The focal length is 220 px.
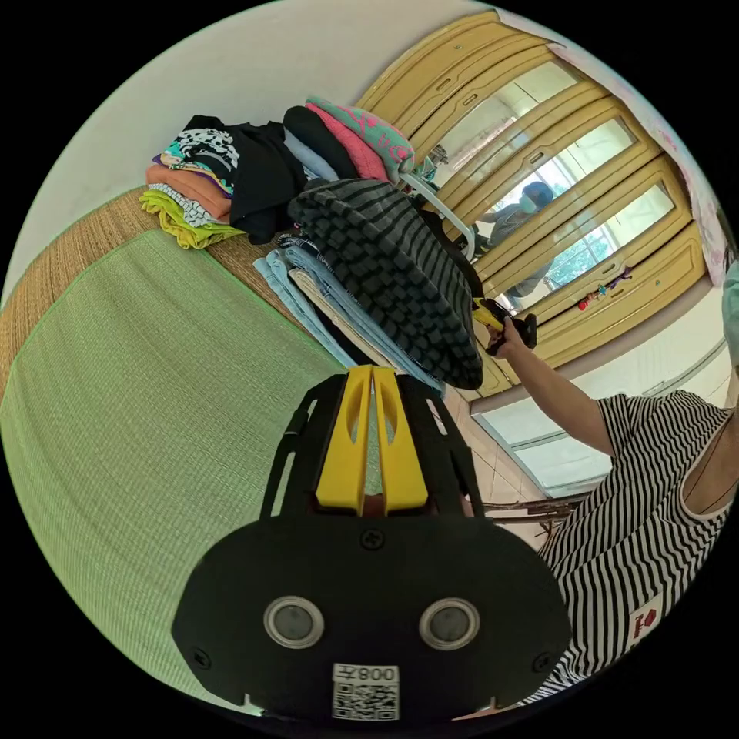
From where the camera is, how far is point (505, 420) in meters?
1.388

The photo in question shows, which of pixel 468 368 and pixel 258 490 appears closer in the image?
pixel 258 490

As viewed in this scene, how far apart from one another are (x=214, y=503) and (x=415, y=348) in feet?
1.228

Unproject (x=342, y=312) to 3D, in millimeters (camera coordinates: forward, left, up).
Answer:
(372, 57, 117)

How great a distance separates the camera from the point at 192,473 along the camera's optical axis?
20.9 cm

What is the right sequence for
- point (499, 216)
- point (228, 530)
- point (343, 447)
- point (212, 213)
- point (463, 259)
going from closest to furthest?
point (343, 447) < point (228, 530) < point (212, 213) < point (463, 259) < point (499, 216)

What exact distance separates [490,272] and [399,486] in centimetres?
113.4

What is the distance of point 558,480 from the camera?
1.649 metres

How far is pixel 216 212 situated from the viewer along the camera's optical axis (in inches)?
10.21

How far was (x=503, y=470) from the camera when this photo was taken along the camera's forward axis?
160.1 cm

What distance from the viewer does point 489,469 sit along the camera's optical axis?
1.502 m

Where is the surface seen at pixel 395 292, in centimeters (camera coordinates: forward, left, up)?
(30.0, -3.0, 12.5)

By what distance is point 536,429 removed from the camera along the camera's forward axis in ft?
4.283

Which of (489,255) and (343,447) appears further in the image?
(489,255)

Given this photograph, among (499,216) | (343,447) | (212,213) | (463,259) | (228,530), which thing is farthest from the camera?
(499,216)

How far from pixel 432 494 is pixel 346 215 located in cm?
31.9

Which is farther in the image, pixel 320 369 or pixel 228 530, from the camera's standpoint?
pixel 320 369

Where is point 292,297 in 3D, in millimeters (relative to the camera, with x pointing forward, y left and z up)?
(398, 164, 161)

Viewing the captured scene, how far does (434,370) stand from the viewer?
14.00 inches

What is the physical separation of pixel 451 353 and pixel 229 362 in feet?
1.202

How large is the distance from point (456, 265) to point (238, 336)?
1.746ft

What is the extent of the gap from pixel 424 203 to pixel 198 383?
1.076 metres

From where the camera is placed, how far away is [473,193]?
2.155 feet
